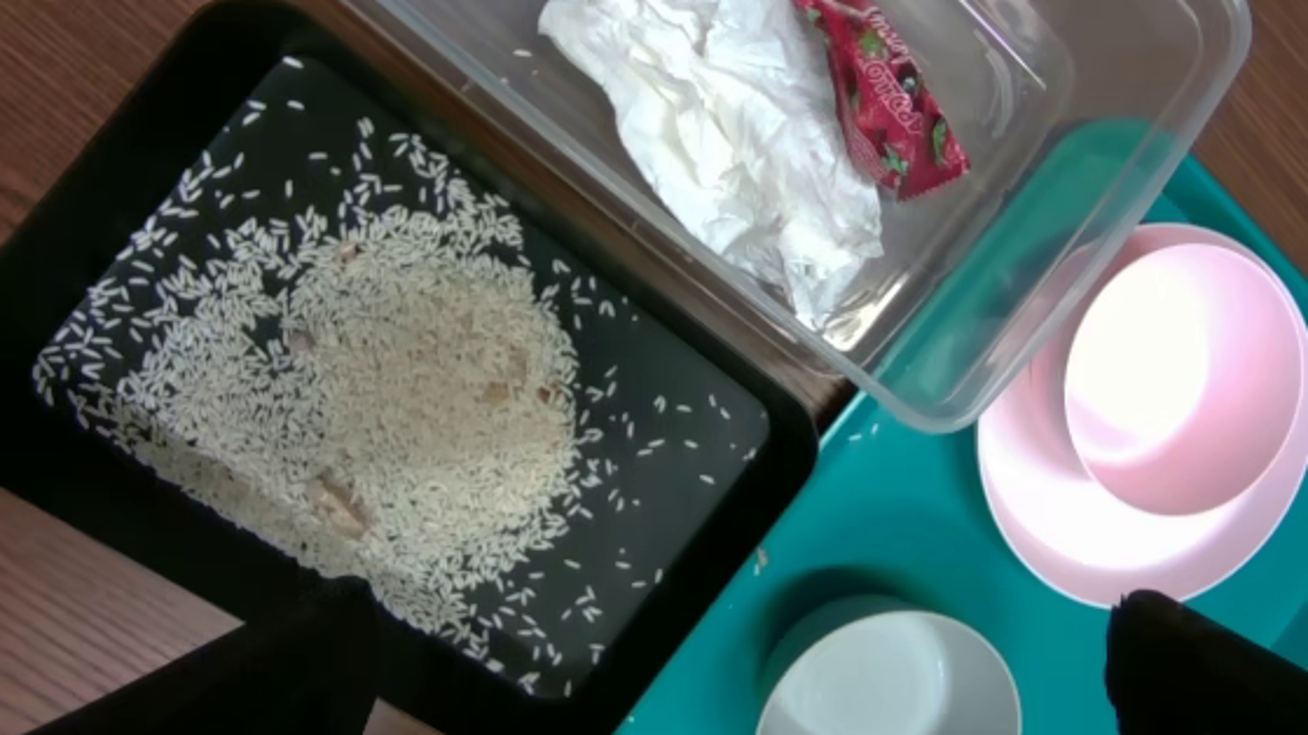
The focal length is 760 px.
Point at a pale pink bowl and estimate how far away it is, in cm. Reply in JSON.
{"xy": [1180, 371], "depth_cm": 37.9}
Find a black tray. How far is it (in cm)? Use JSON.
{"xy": [62, 469], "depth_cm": 28.5}
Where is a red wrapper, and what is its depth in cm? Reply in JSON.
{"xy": [899, 136], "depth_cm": 28.8}
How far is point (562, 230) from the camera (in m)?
0.315
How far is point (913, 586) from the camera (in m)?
0.367
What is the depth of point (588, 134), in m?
0.309
